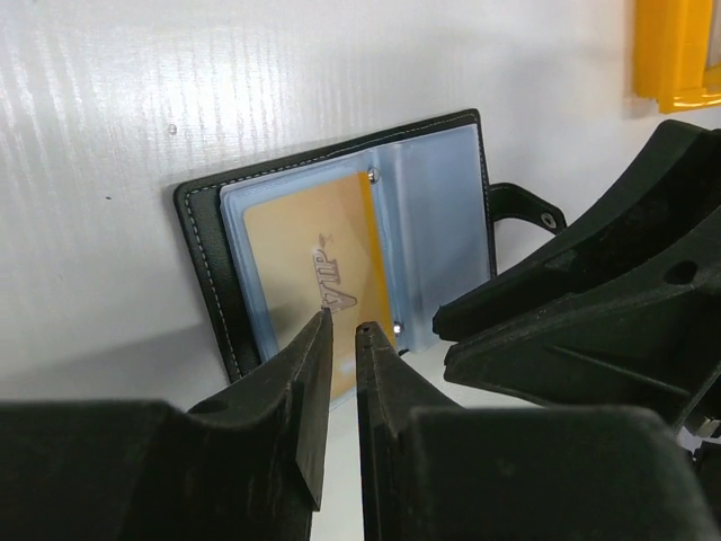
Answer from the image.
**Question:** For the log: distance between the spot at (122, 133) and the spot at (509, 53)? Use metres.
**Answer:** 0.200

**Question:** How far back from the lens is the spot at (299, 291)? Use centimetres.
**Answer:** 15.8

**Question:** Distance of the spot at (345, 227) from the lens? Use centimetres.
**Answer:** 16.6

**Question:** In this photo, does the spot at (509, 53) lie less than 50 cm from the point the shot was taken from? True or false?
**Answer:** True.

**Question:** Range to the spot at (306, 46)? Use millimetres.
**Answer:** 156

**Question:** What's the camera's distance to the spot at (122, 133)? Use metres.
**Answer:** 0.123

